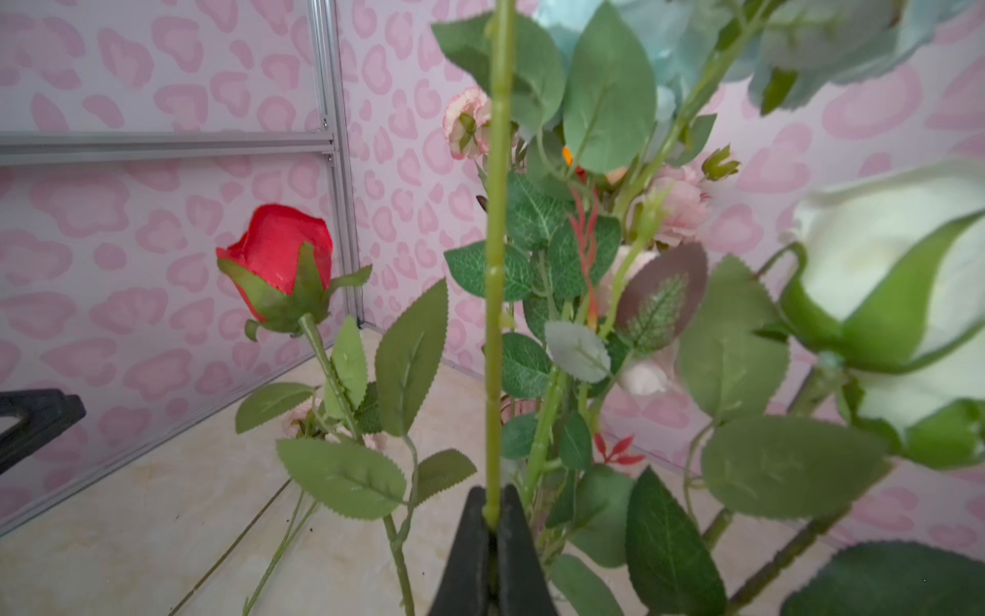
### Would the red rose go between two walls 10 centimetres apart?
Yes

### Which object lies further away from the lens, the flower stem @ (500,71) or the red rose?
Between the red rose and the flower stem @ (500,71), the one that lies farther from the camera is the red rose.

